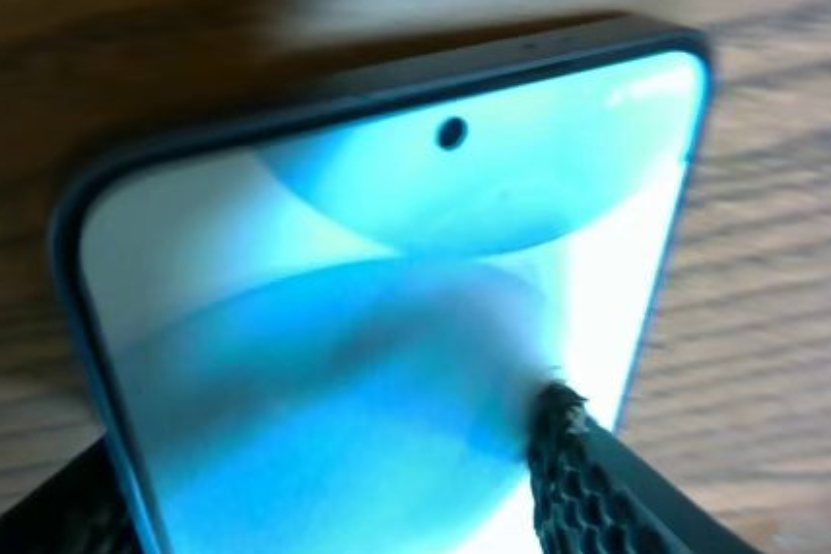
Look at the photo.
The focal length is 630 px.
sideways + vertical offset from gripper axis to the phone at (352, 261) 3 millimetres to the right and 35 millimetres up.
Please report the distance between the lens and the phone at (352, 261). 73 millimetres from the camera.
